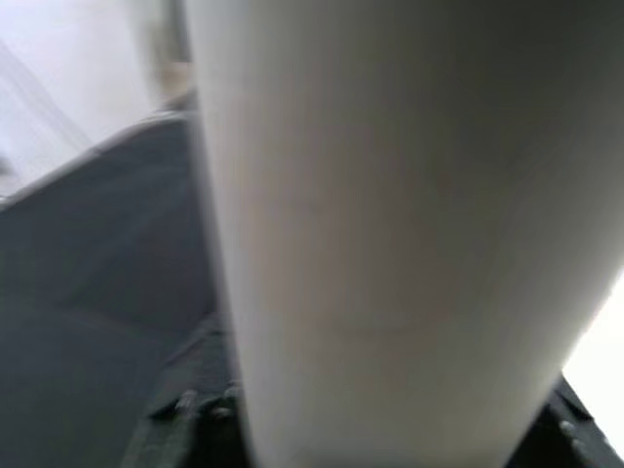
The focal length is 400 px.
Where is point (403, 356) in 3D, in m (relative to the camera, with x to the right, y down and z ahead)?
(0.012, 0.017, 0.053)

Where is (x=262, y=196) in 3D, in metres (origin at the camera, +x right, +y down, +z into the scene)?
(-0.006, -0.004, 0.048)

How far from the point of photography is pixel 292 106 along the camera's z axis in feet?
0.14

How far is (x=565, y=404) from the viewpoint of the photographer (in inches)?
2.49

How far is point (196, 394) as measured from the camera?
0.06 metres

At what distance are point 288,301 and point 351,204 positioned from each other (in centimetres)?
1.8

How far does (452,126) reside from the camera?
40 millimetres

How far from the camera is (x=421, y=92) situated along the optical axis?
0.04 meters

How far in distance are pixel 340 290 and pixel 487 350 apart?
0.02m

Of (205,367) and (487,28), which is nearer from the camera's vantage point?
(487,28)

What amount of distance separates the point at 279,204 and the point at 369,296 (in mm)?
16

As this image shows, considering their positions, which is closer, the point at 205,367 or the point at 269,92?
the point at 269,92

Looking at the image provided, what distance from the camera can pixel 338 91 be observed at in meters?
0.04

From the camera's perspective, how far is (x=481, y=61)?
3.8 cm

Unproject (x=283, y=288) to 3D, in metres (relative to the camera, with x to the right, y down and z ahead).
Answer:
(-0.004, 0.008, 0.053)

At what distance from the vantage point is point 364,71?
40 millimetres

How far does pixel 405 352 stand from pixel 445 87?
0.03m

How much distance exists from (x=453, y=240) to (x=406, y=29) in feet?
0.07

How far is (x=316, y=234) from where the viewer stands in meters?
0.05

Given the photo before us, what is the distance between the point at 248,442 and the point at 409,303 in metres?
0.04
